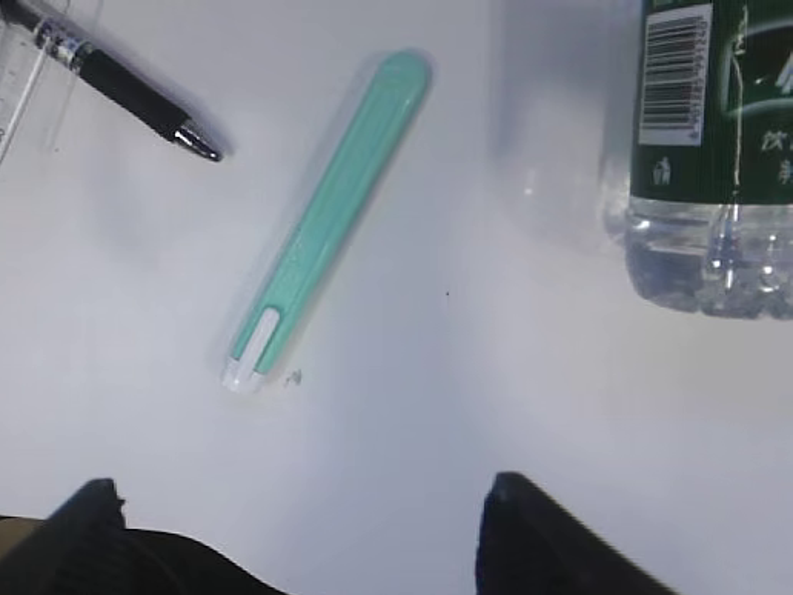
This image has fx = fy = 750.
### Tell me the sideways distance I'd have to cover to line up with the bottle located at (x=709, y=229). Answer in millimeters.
Right 101 mm.

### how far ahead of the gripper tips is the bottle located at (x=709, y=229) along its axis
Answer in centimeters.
About 7.6 cm.

